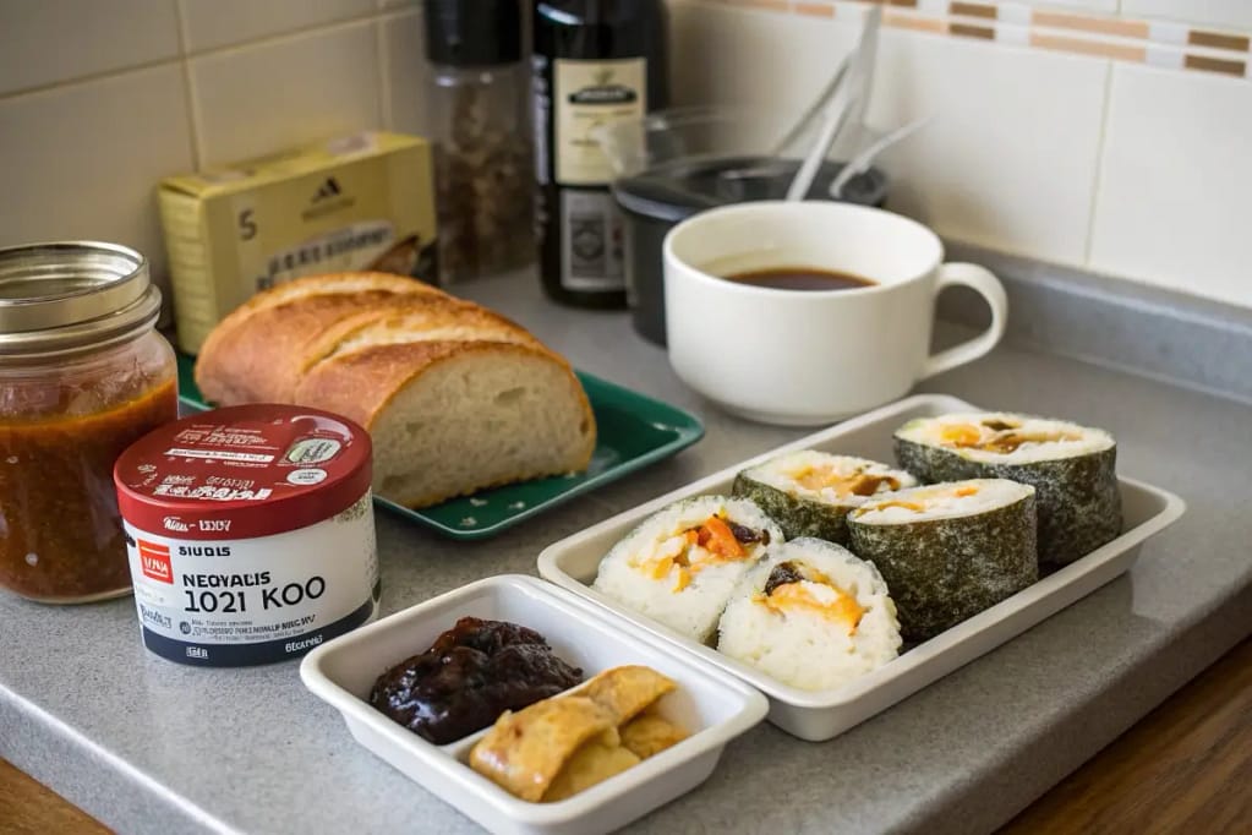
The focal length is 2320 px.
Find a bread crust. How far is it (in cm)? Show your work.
Pixel: (365, 351)
Endpoints: (211, 333), (575, 375)
Apparent size = sqrt((575 - 211)^2 + (375 - 333)^2) = 366 px
Actual size: about 13.4 cm
Depth = focal length * actual size / apparent size = 2320 * 13.4 / 366 = 84.9 cm
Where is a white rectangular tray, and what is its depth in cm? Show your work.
Pixel: (919, 660)
Endpoints: (544, 574), (1180, 514)
Apparent size = sqrt((1180 - 544)^2 + (574 - 514)^2) = 639 px
Actual size: about 20.6 cm
Depth = focal length * actual size / apparent size = 2320 * 20.6 / 639 = 74.8 cm
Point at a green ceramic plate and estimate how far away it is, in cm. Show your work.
Pixel: (520, 502)
Endpoints: (189, 404), (700, 435)
Apparent size = sqrt((700 - 189)^2 + (435 - 404)^2) = 512 px
Actual size: about 19.1 cm
Depth = focal length * actual size / apparent size = 2320 * 19.1 / 512 = 86.5 cm
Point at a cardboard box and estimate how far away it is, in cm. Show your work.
Pixel: (296, 223)
Endpoints: (169, 261), (432, 183)
Apparent size = sqrt((432 - 169)^2 + (261 - 183)^2) = 274 px
Actual size: about 11.1 cm
Depth = focal length * actual size / apparent size = 2320 * 11.1 / 274 = 94.0 cm
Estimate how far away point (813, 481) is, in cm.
77.7
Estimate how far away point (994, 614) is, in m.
0.731
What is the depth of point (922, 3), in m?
0.963
